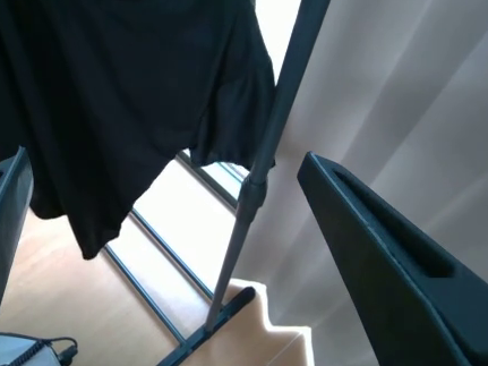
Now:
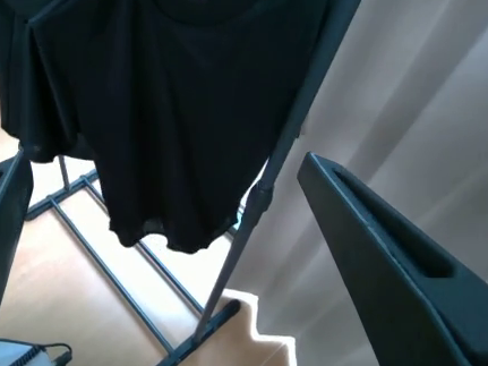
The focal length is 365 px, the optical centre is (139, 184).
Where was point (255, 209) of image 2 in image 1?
[249, 204]
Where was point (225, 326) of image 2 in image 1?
[238, 316]
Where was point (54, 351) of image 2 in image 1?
[60, 345]
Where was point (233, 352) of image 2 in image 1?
[247, 343]
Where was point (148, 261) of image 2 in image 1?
[158, 247]
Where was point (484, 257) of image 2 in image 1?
out of view
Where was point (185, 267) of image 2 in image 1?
[196, 254]
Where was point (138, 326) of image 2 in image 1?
[148, 316]
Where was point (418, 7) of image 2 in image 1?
out of view
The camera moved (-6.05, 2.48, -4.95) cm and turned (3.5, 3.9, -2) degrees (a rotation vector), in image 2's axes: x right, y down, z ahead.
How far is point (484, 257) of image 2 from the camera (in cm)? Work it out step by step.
In image 1: out of view, so can't triangulate
Depth: about 53.0 cm
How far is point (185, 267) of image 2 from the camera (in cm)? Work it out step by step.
In image 1: (196, 254)
Lens distortion: small
With the camera's turn undone = (196, 254) rotated by (-3.5, -3.9, 2) degrees = (169, 278)
Disparity in x = 169 - 185 = -16 px
Pixels from centre = 169 - 139 = 30 px
Depth = (focal length * move right - pixels from centre * move ahead) / disparity = (365 * (-6.05) - 30 * (-4.95)) / (-16) = (-2208.25 - (-148.5)) / (-16) = -2059.75 / (-16) = 128.7 cm
